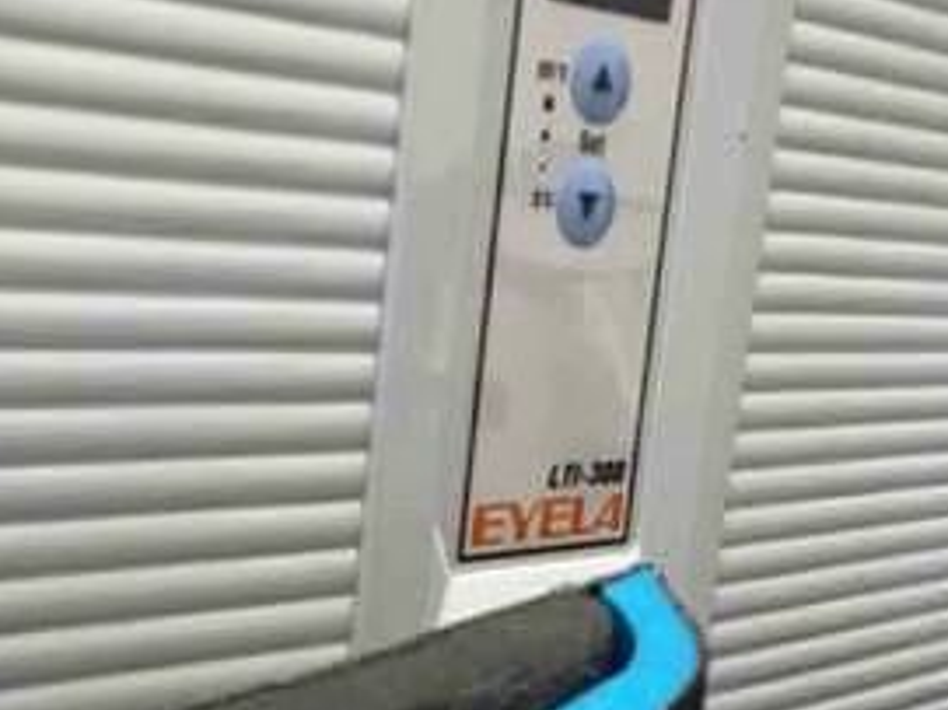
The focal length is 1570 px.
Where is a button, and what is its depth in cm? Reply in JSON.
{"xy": [599, 68], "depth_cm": 22.8}
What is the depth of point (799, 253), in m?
0.262
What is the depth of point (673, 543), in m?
0.257
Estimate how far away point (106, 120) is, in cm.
18.2
